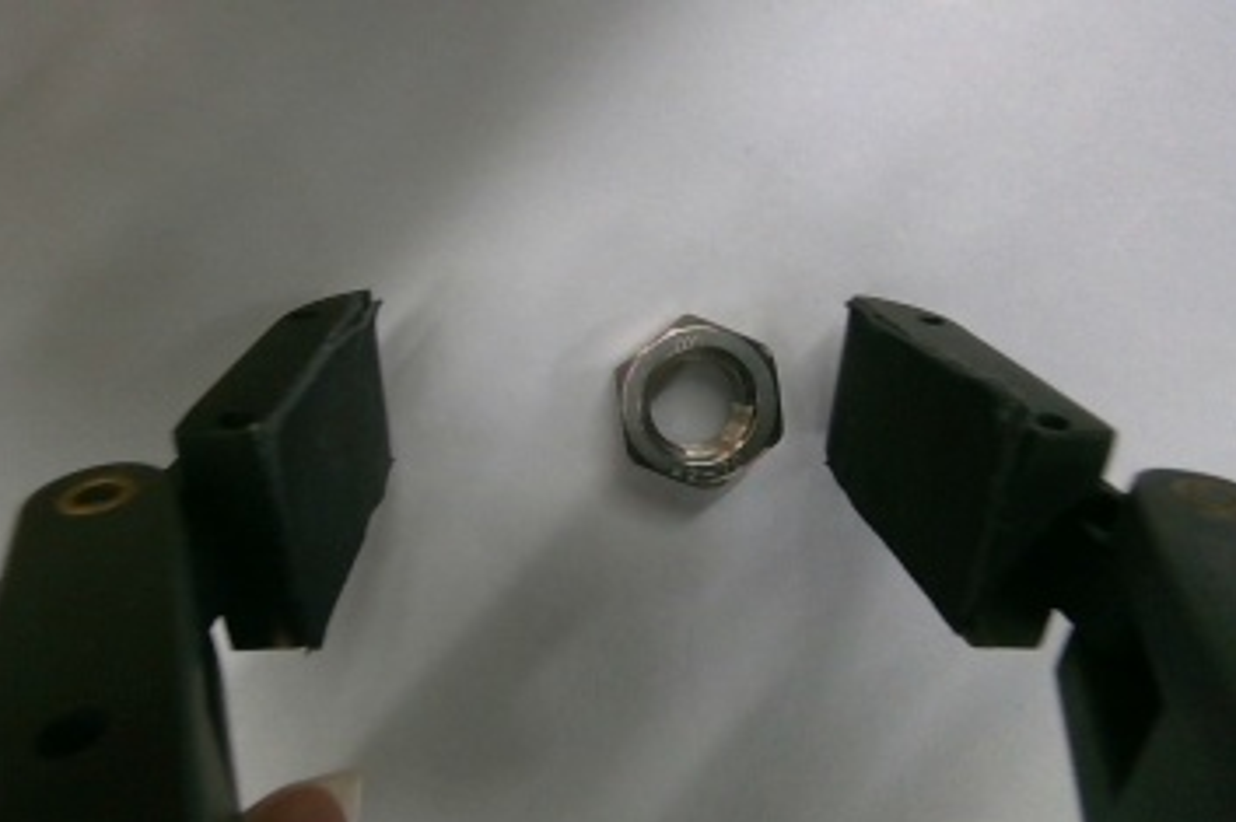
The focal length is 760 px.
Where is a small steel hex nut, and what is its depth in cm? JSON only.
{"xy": [695, 341], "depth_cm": 9.9}
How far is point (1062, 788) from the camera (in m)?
0.11
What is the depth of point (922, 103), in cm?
10.7
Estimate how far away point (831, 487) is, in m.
0.11
